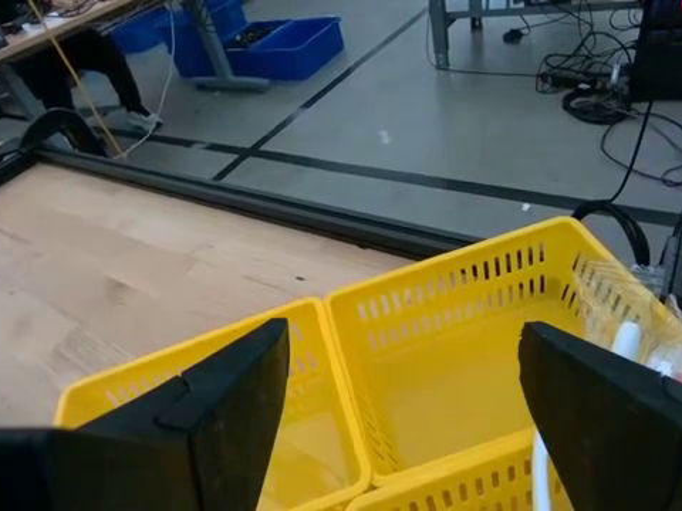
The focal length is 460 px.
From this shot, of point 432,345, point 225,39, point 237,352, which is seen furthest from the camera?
point 225,39

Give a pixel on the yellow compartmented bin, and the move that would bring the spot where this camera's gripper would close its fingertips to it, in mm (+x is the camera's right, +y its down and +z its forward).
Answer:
(468, 327), offset (67, 27, 181)

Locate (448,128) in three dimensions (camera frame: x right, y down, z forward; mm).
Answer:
(503, -595, 2132)

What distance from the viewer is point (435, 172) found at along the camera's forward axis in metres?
1.896

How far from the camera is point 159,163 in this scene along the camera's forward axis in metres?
2.594

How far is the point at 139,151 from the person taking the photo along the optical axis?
2.797 m

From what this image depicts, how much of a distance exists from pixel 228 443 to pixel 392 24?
12.349ft

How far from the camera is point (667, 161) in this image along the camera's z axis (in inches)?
63.26

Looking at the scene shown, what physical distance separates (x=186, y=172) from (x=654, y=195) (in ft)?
6.895

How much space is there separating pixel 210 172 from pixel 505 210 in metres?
1.475

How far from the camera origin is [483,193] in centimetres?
171.6

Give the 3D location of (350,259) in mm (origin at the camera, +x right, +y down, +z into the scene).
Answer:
(8, 3, 372)

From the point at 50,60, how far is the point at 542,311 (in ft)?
8.873

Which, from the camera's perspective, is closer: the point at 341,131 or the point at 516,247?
the point at 516,247

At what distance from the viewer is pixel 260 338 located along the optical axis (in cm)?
9.3

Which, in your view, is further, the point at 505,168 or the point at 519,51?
the point at 519,51

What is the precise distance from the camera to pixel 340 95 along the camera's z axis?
2.683 meters

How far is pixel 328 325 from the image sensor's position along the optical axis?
25.3 cm
